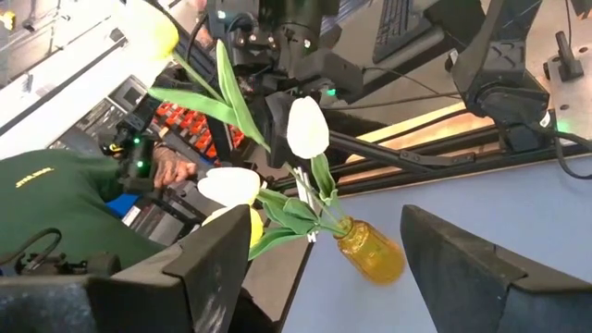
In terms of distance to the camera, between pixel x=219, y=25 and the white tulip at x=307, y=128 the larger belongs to pixel x=219, y=25.
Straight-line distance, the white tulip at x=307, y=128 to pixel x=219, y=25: 0.195 m.
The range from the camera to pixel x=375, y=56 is 0.787 m.
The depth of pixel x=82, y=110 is 3.932 m.
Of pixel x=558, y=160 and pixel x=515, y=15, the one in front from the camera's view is pixel x=515, y=15.
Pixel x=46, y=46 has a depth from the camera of 3.803 m.
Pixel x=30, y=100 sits 3.670 m from the camera.
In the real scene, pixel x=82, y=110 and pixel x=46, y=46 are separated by 0.895 m, point to point.
